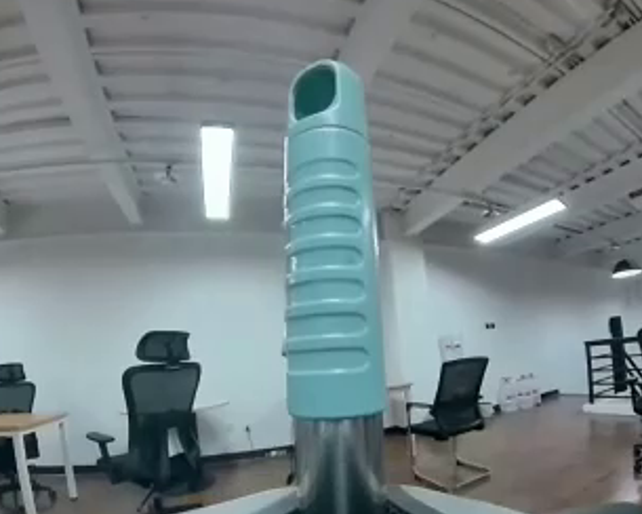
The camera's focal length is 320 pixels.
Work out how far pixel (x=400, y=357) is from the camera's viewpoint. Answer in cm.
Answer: Around 357.1 cm.
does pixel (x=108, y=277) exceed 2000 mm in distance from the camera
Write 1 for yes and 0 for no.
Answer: 1
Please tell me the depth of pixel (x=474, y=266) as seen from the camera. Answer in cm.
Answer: Around 451.1 cm.
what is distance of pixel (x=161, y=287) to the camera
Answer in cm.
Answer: Around 326.3 cm.
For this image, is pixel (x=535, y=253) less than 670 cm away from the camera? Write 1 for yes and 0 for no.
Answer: 1
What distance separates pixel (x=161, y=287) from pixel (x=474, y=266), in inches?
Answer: Around 165.8 in.
